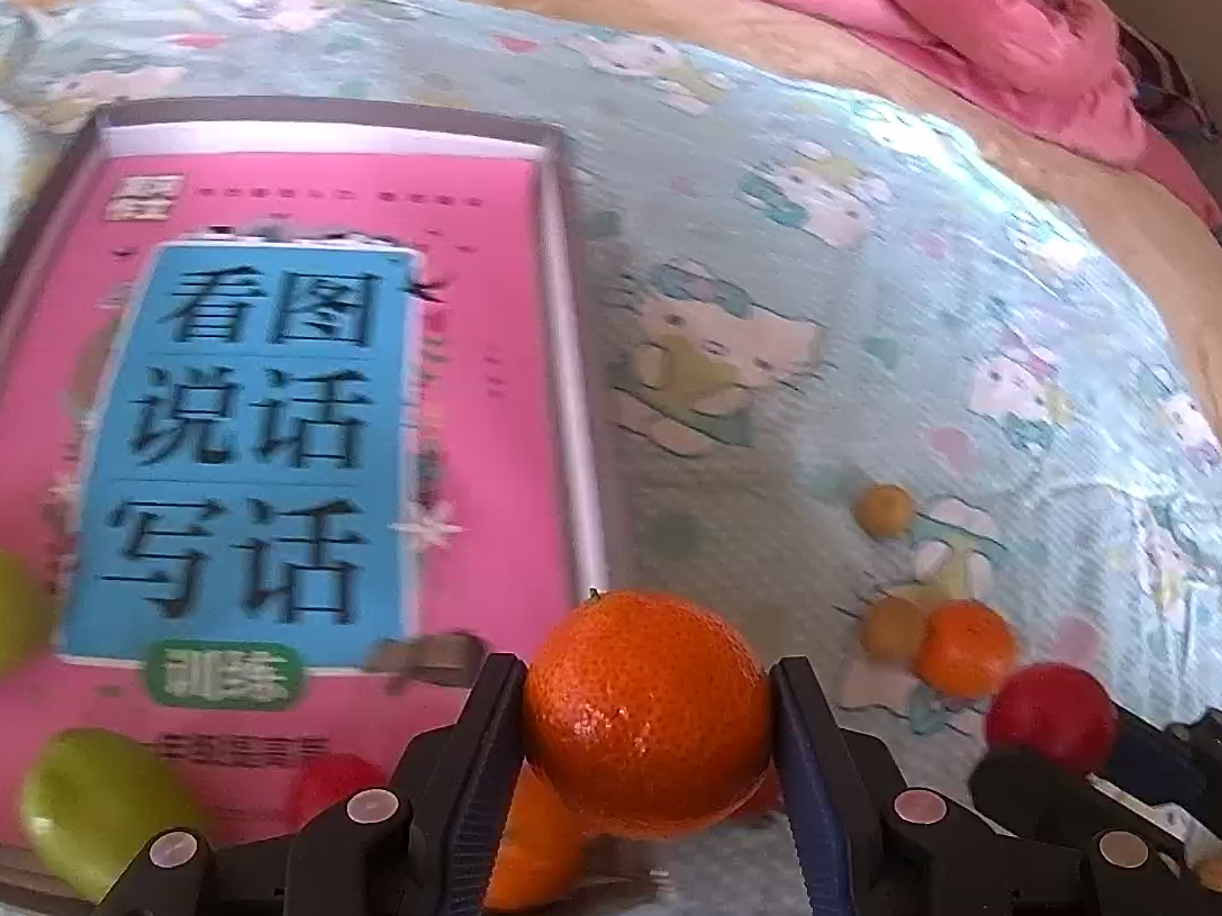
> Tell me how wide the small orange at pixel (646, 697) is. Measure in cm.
4 cm
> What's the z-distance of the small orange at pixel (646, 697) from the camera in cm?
10 cm
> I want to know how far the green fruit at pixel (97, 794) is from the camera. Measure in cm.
11 cm
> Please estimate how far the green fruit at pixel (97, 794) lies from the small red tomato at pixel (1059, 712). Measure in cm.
21 cm
